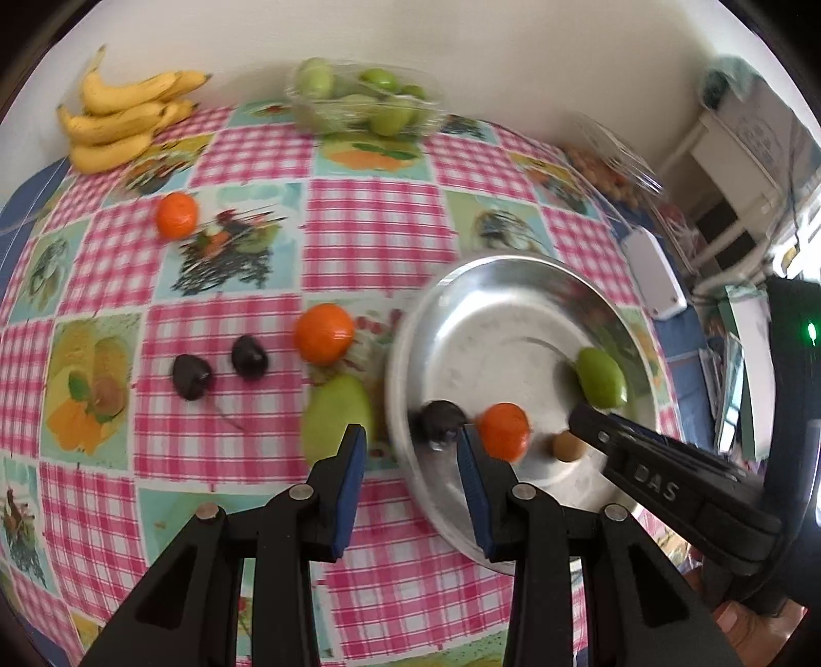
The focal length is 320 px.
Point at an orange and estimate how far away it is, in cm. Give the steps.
Position in the image: (323, 334)
Endpoints: (298, 351), (349, 316)
Size in pixels = sqrt((349 - 298)^2 + (351 - 316)^2) = 62 px
True size: about 3.5 cm
Depth = focal length * true size / size in pixels = 320 * 3.5 / 62 = 18.1 cm
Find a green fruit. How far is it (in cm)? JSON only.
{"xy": [603, 380], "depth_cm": 20.8}
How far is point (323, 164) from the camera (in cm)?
25.6
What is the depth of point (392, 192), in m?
0.26
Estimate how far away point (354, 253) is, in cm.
22.8
